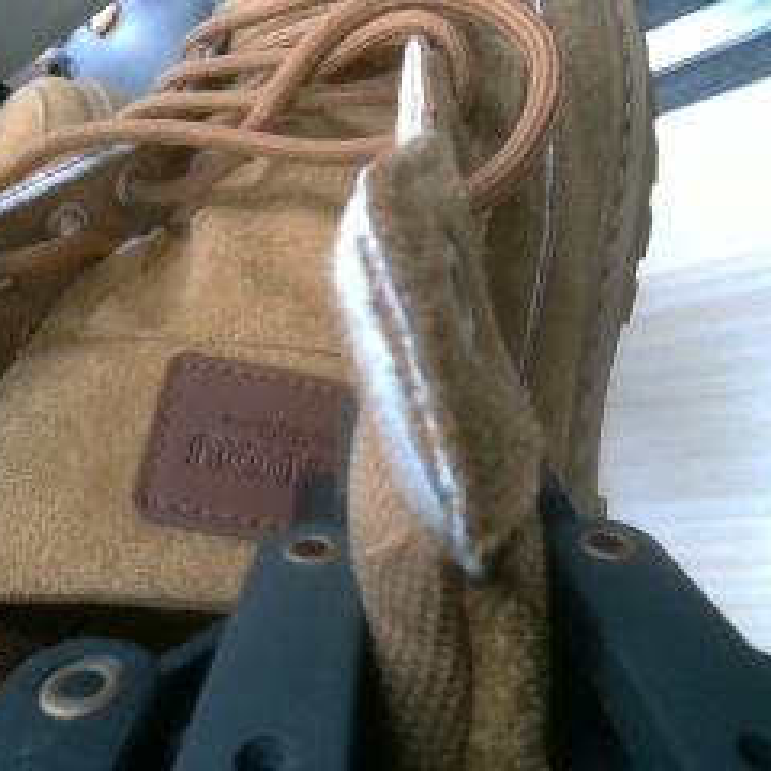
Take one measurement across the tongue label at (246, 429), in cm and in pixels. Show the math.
True size ≈ 2.9 cm
Edges: (225, 534), (260, 363)
Size in pixels = sqrt((260 - 225)^2 + (534 - 363)^2) = 175 px
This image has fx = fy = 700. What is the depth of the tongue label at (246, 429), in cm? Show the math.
Depth = focal length * true size / size in pixels = 700 * 2.9 / 175 = 11.6 cm
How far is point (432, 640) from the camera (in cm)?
6.5
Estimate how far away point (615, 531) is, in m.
0.079
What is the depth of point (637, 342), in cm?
36.0
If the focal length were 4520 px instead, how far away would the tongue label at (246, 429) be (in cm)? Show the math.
Depth = focal length * true size / size in pixels = 4520 * 2.9 / 175 = 74.9 cm
